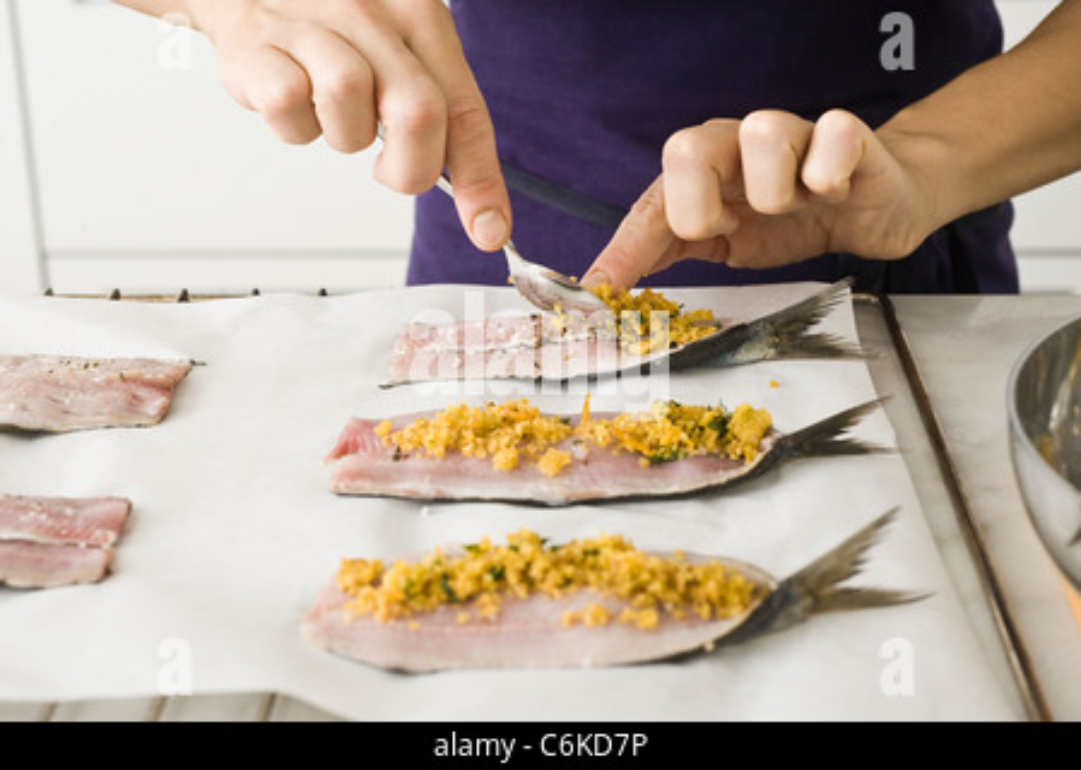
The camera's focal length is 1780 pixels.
In real life, the fish fillet seen at (x=581, y=641) is about 17.0 cm long.
Along the camera's viewing axis, the fish fillet seen at (x=581, y=641) is 48.6 cm out.
